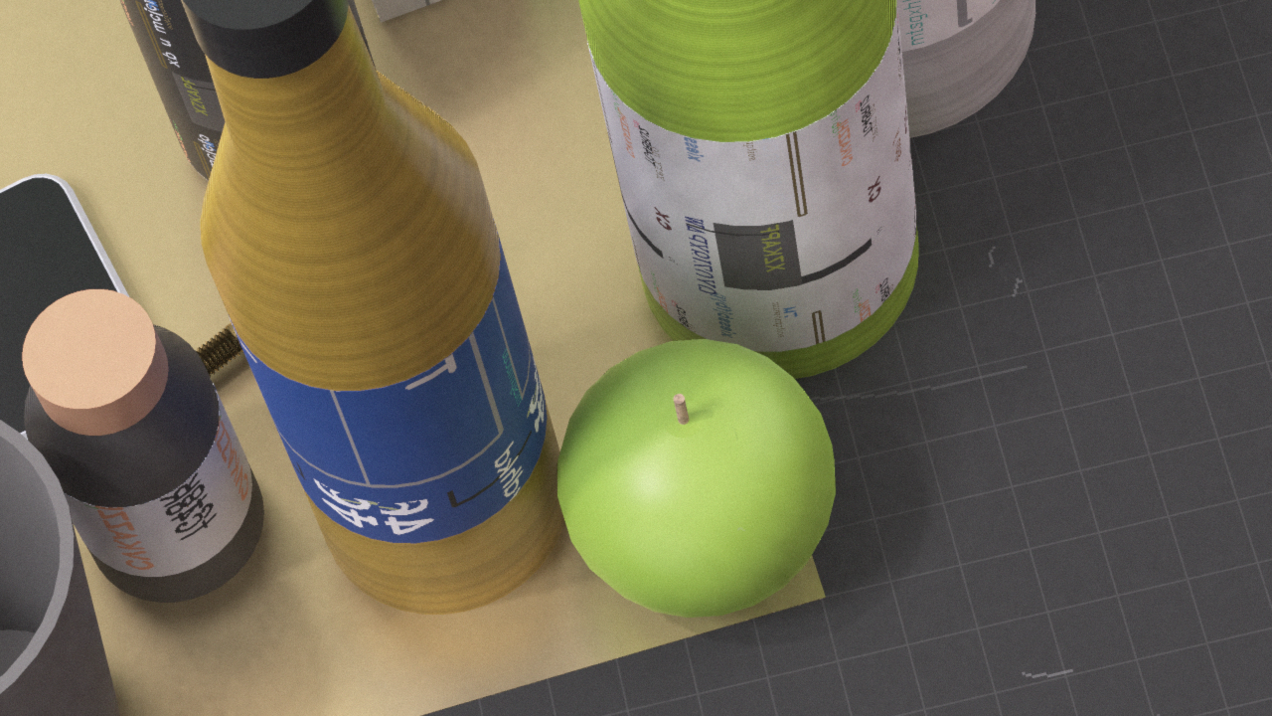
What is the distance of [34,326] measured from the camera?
834mm

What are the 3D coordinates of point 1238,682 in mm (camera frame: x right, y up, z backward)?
(138, -74, -858)

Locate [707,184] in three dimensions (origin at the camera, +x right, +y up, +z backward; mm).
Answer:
(16, 38, -828)

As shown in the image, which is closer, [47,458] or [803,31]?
[803,31]

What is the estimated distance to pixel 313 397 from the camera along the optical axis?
2.603 feet

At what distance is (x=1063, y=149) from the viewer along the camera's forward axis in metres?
0.929

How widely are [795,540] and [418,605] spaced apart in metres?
0.096

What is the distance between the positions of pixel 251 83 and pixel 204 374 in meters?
0.155

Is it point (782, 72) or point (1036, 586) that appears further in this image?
point (1036, 586)

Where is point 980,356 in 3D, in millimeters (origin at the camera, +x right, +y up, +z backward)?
(83, 0, -905)

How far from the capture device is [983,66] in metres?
0.922

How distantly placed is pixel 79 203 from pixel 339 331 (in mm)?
199

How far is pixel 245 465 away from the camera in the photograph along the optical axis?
2.913ft

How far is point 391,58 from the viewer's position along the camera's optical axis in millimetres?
964

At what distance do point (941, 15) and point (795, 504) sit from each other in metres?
0.130

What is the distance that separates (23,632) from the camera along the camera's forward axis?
894mm

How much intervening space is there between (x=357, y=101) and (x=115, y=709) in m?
0.209

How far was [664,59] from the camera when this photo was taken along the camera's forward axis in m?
0.793

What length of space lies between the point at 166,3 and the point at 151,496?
0.375 feet

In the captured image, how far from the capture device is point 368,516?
84.4cm
